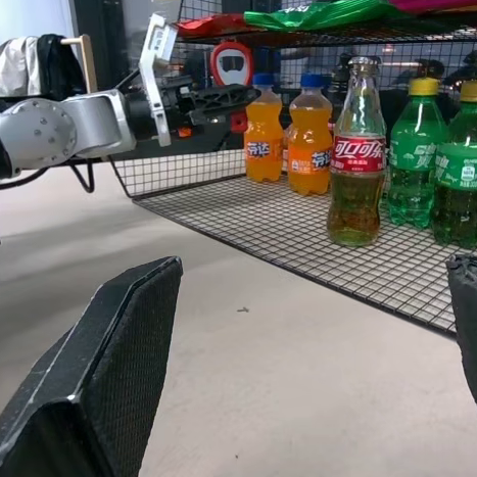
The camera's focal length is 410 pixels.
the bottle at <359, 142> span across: 0.046 meters
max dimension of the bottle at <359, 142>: 0.177 meters
